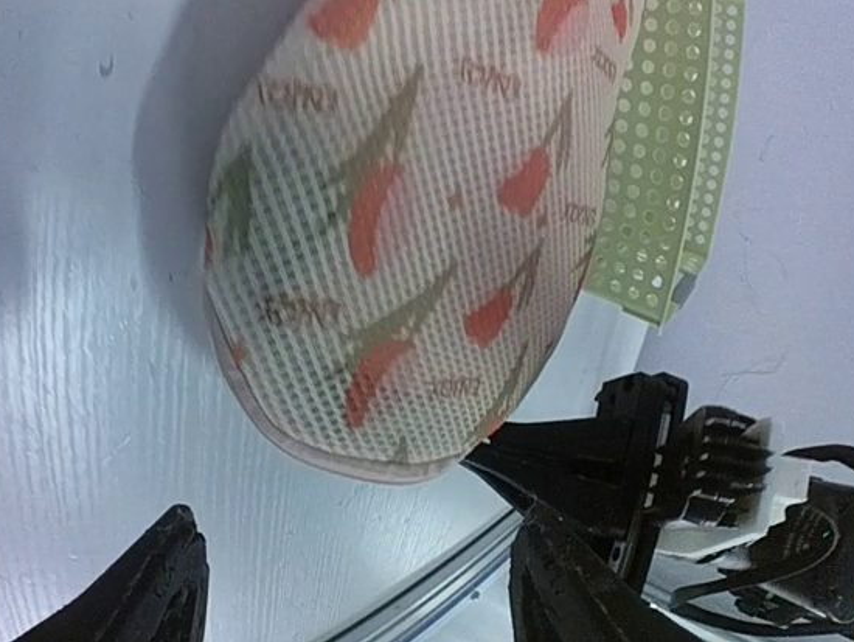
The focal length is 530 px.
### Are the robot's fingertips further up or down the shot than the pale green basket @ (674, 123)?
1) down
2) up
1

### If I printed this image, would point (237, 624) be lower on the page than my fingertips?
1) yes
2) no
1

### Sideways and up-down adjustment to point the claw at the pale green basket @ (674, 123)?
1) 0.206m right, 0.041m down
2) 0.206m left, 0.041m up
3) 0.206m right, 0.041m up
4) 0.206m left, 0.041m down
3

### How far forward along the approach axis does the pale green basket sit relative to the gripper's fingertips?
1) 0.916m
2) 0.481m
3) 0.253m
3

